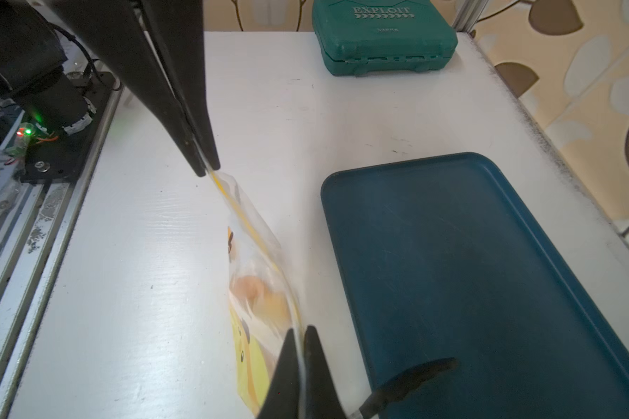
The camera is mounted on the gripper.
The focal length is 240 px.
fingertip-to-dark blue tray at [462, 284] lateral offset: right 18.6 cm
remaining stroke from the gripper tips to the dark blue tray: 14.4 cm
